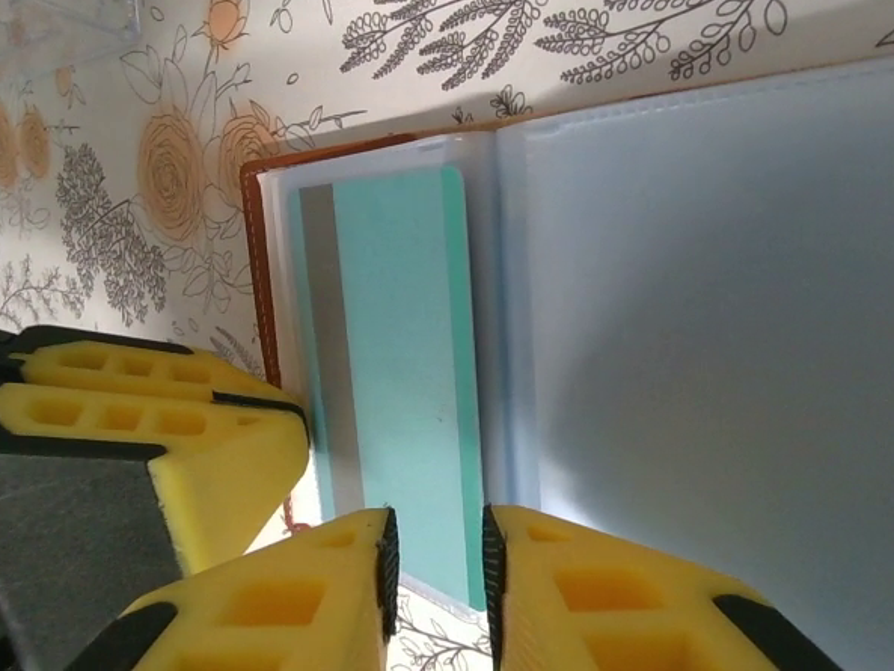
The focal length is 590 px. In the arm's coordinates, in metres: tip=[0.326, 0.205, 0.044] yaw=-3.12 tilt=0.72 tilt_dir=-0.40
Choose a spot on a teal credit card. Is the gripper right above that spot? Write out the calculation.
Teal credit card: at (400, 385)
Where the gripper would land: (517, 479)
Offset right in the image: about -0.026 m
Offset up in the image: about 0.016 m
Image right, in the arm's axes = (cos(yaw), sin(yaw)) = (cos(-3.12), sin(-3.12)) = (-1.000, -0.022)
Image up, in the arm's axes = (-sin(yaw), cos(yaw)) = (0.022, -1.000)
Move = offset right * image right + offset up * image up = -0.026 * (-1.000, -0.022) + 0.016 * (0.022, -1.000) = (0.026, -0.015) m
Goal = tip + move = (0.326, 0.205) + (0.026, -0.015) = (0.352, 0.190) m
Distance to move = sqrt(0.026^2 + (-0.015)^2) = 0.030 m
Lined up (within 0.02 m)? 0.030 >= 0.02, so no
